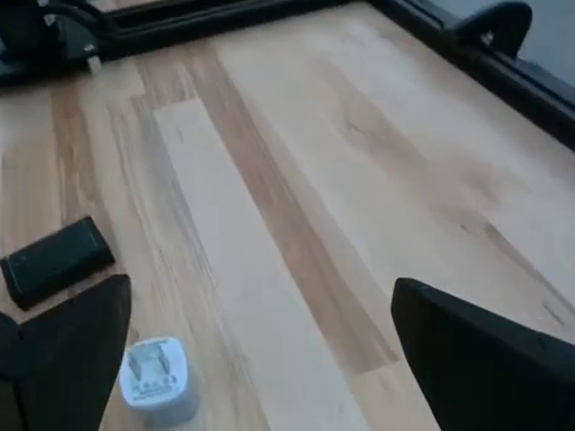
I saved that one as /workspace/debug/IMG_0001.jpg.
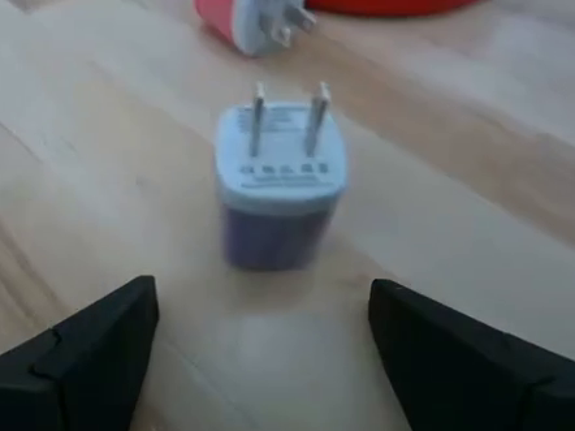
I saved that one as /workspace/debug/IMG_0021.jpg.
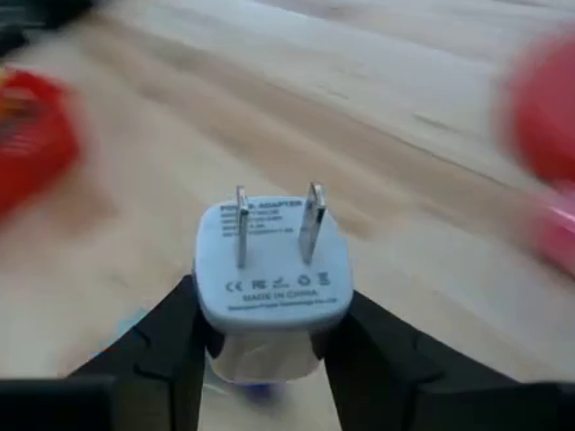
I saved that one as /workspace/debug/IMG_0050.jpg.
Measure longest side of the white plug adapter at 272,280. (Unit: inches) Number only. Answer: 1.6
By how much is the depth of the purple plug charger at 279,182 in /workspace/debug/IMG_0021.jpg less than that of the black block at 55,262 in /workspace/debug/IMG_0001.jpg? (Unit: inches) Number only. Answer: 6.6
